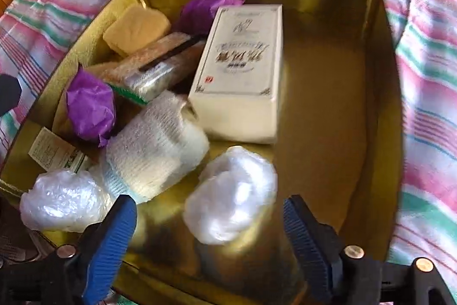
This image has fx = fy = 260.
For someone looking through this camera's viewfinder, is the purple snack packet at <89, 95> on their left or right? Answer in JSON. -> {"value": "left"}
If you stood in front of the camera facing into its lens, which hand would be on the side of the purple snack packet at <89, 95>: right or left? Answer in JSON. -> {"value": "right"}
